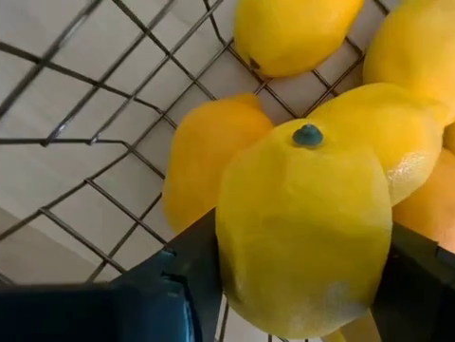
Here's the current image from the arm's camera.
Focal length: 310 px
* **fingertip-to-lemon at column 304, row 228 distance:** 37 mm
